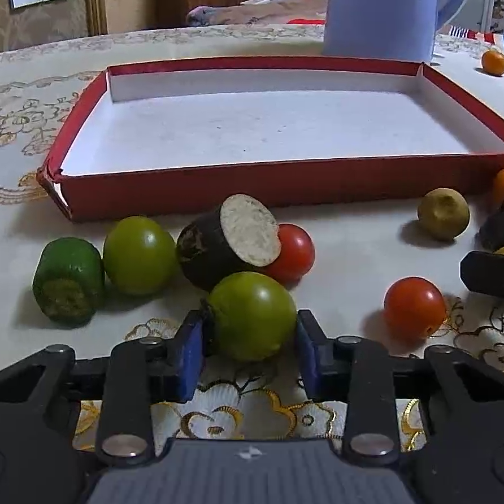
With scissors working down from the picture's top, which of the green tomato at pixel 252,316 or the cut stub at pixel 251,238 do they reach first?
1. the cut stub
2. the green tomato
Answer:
1. the cut stub
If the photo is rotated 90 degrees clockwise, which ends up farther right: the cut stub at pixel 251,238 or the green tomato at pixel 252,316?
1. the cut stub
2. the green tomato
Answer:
1. the cut stub
